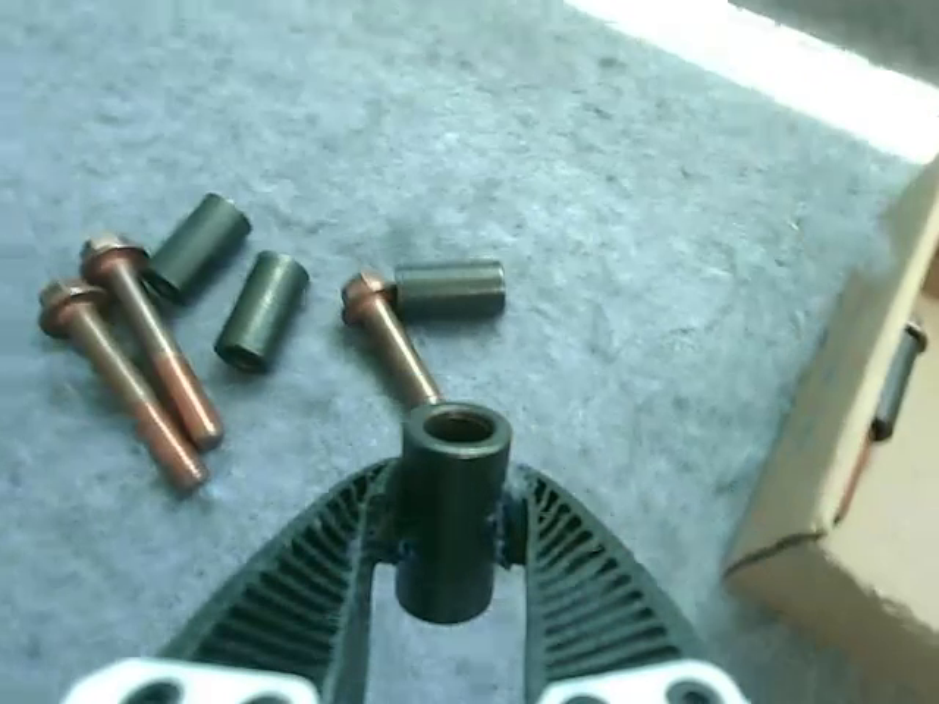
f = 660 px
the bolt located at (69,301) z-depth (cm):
19.5
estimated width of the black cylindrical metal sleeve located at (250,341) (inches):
0.7
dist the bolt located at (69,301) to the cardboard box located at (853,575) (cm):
21.6
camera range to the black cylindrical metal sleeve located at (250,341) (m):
0.193
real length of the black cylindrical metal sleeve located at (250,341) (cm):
3.8
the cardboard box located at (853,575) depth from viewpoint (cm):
14.1
